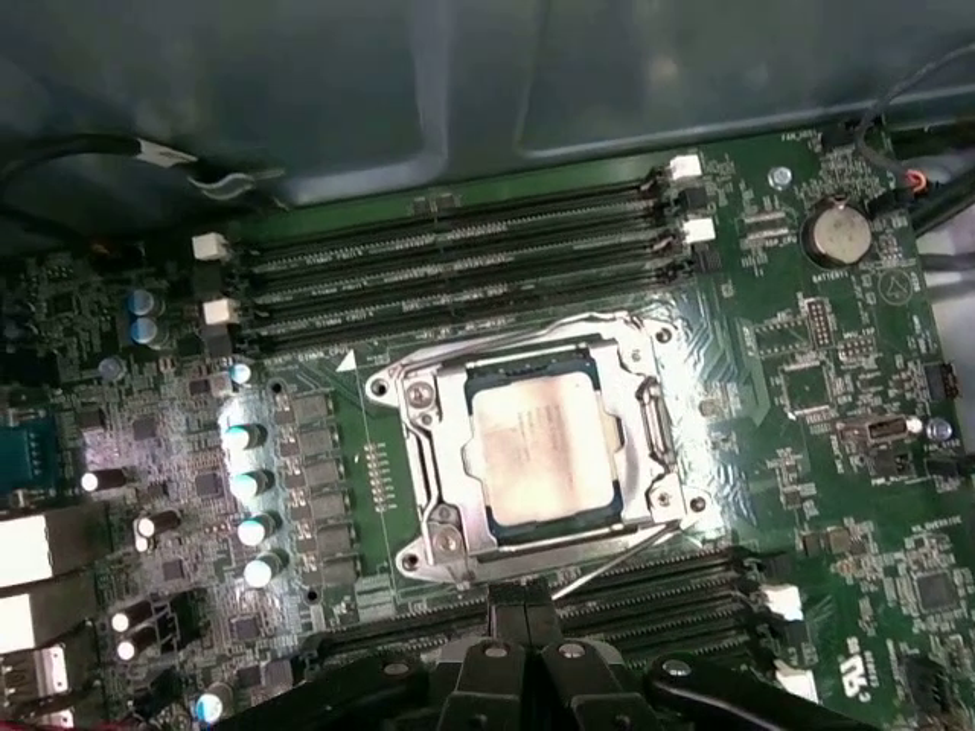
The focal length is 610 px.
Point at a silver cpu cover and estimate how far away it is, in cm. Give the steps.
Location: (537, 433)
Endpoints: (412, 474), (668, 421)
Apparent span = √((668 − 412)² + (474 − 421)²) = 261 px
Real span ≈ 8.3 cm
Depth = focal length × real span / apparent span = 610 × 8.3 / 261 = 19.4 cm
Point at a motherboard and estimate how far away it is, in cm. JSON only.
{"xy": [326, 419], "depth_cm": 19.1}
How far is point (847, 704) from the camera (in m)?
0.194
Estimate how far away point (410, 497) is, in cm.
19.2
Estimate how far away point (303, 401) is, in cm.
18.6
